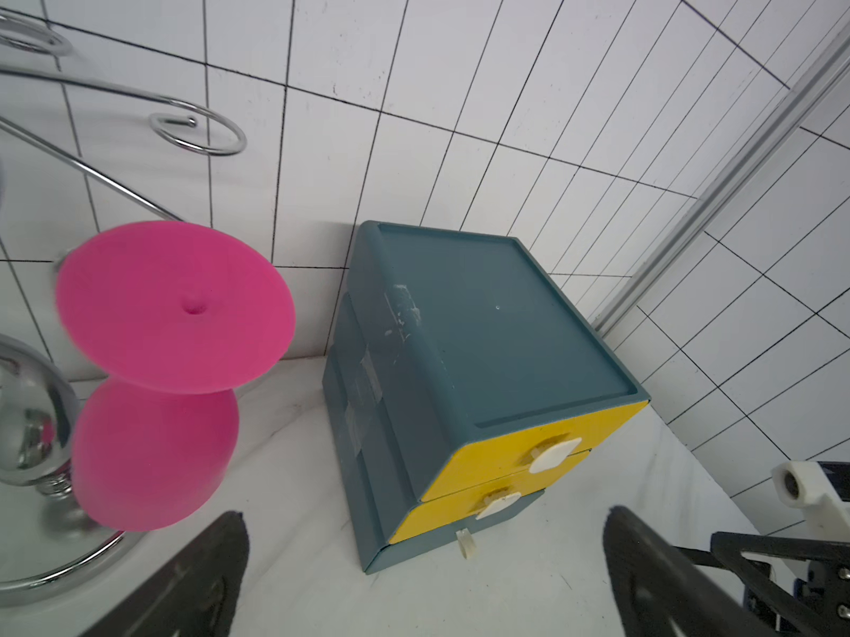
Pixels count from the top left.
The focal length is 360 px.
> Left/right offset of the yellow drawer located at column 460, row 505 with respect to the end effector?
a) left: 1.4 in b) right: 1.4 in
b
> Looking down the gripper's axis, how far ahead of the tips is the yellow drawer located at column 460, row 505?
a) 4.7 in b) 2.2 in
a
